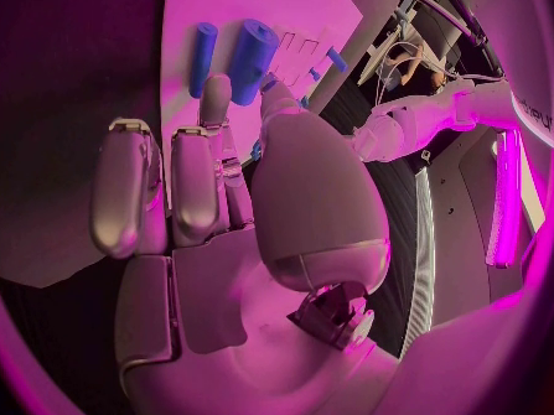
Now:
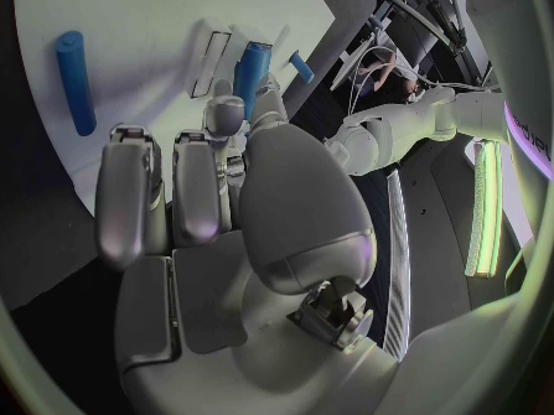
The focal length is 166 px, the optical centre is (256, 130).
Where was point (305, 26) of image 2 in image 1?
[339, 25]
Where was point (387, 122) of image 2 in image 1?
[411, 111]
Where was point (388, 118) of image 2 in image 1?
[412, 107]
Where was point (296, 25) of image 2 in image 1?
[333, 24]
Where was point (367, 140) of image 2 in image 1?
[393, 127]
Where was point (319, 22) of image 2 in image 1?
[349, 21]
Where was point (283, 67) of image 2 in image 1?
[322, 59]
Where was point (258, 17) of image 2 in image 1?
[308, 20]
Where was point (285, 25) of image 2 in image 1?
[325, 25]
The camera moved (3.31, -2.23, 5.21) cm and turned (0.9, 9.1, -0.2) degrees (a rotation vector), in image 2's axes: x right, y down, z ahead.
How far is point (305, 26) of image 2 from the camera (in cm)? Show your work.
Same point in image 1: (339, 25)
Lens distortion: too large to triangulate
Estimated depth: about 22.4 cm
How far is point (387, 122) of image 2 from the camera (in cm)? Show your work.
Same point in image 1: (411, 111)
Lens distortion: too large to triangulate
Estimated depth: about 30.1 cm
